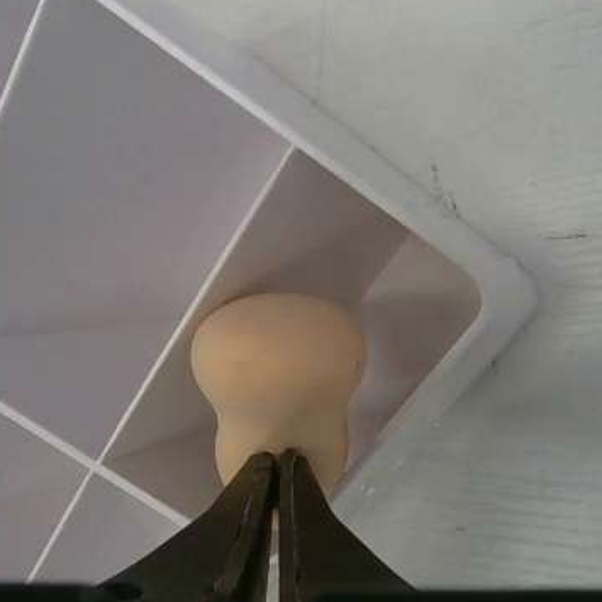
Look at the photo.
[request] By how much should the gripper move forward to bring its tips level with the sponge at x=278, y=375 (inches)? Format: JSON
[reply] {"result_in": 0.4}
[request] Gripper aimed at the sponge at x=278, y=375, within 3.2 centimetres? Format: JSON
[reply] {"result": true}
